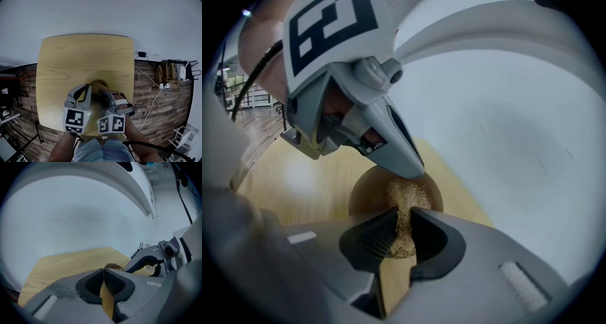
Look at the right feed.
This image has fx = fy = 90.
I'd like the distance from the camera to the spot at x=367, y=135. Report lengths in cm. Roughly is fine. 7
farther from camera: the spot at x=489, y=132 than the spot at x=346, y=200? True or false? True.
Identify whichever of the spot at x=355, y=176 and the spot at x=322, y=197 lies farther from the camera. spot at x=355, y=176
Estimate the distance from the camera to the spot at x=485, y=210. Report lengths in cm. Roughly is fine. 24
